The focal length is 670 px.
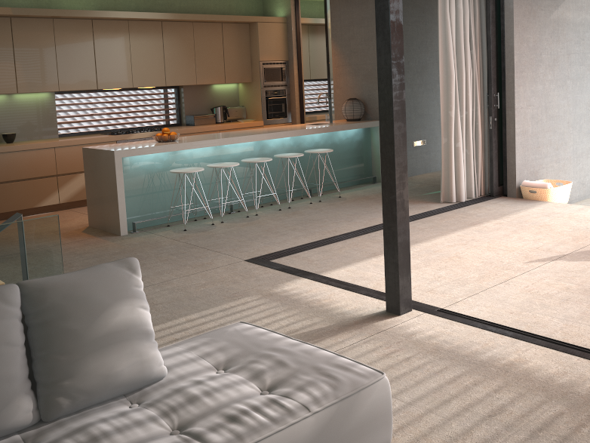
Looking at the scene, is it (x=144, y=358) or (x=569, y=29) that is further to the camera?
(x=569, y=29)

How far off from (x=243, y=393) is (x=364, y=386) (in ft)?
1.48

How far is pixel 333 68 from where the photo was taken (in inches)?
396

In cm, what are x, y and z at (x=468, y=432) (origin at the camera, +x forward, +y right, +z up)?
(296, 75, -91)

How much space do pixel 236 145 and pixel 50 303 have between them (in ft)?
18.9

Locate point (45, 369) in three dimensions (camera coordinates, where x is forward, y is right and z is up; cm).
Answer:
(247, -88, -52)

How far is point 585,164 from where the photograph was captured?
917 centimetres

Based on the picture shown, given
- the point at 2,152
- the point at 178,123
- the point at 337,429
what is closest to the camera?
the point at 337,429

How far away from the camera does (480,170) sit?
811cm

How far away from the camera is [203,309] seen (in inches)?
186

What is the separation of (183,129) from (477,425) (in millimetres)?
7496

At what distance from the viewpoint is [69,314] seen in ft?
8.24

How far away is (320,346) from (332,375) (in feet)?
4.43

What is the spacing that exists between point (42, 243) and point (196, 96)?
771 centimetres

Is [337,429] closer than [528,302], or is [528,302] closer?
[337,429]

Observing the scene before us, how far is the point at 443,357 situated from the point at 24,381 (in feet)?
7.17

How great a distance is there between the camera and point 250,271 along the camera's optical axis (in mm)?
5567

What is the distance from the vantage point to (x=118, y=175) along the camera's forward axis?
700 cm

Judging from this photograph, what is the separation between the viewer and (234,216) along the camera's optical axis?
782 cm

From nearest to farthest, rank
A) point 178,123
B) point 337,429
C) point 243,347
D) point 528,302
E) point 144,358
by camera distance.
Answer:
point 337,429 < point 144,358 < point 243,347 < point 528,302 < point 178,123

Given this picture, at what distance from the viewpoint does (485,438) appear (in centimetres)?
291

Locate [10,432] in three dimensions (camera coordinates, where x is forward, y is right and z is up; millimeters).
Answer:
(2391, -961, -707)

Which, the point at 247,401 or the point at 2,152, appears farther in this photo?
the point at 2,152
